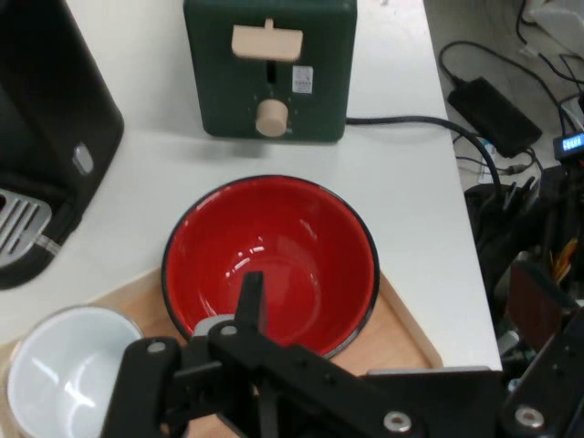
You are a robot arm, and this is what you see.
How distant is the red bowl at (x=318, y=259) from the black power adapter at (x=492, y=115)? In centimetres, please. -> 95.6 cm
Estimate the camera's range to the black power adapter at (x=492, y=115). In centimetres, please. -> 125.8 cm
